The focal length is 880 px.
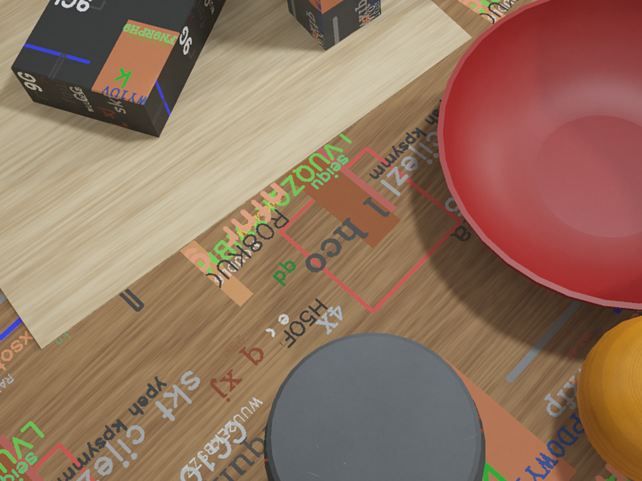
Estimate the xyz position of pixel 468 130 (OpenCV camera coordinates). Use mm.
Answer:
(83, -62, 498)

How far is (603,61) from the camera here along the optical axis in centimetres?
52.0

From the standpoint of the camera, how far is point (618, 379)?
39.1 centimetres

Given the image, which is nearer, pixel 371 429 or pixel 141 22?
pixel 371 429

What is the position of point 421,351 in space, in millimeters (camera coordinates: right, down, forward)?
(38, 41, 329)

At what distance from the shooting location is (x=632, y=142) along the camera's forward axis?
1.669 ft

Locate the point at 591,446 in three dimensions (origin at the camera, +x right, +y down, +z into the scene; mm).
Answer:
(137, 104, 445)

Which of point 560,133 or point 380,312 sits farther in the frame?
point 560,133

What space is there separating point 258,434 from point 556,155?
9.12 inches

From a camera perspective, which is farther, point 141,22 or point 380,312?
point 141,22

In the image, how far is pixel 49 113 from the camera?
0.549m

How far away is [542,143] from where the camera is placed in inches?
20.18

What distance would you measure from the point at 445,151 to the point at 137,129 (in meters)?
0.191

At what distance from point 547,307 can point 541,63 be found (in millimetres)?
147

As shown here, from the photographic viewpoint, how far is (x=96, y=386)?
47.7cm

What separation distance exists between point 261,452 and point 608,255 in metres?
0.215

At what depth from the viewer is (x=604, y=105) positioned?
51.9cm

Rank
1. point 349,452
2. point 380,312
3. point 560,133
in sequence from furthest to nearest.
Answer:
point 560,133 > point 380,312 > point 349,452

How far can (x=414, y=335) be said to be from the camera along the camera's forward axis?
475mm

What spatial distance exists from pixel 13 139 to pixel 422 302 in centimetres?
27.1

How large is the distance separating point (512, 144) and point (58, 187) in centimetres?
27.0

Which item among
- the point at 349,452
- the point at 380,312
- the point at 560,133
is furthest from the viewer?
the point at 560,133

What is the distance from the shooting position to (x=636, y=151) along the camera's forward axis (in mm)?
506
